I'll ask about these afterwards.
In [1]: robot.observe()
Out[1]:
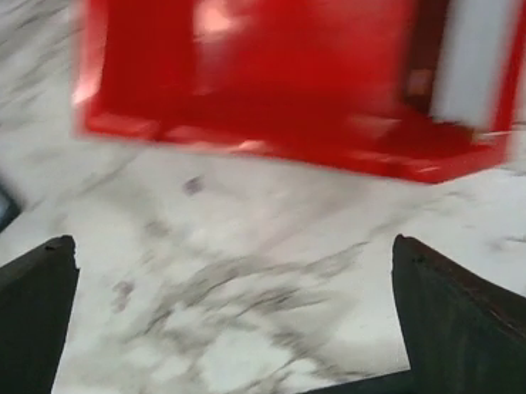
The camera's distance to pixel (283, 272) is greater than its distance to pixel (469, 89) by 98 mm.
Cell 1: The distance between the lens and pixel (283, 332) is 326 mm.
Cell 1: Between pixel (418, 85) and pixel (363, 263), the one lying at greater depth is pixel (363, 263).
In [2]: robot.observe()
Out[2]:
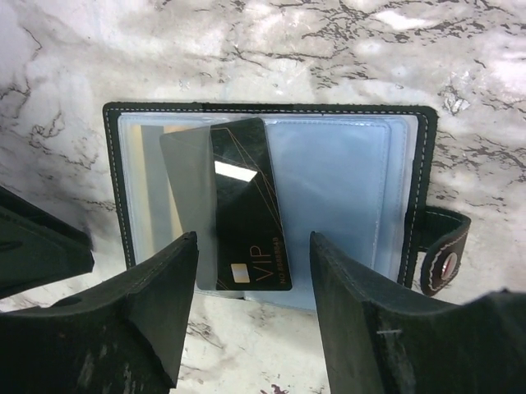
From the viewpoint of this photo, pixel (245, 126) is 143 mm away.
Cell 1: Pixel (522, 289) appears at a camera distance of 297 mm.
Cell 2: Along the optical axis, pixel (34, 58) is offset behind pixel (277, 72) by 36 mm.
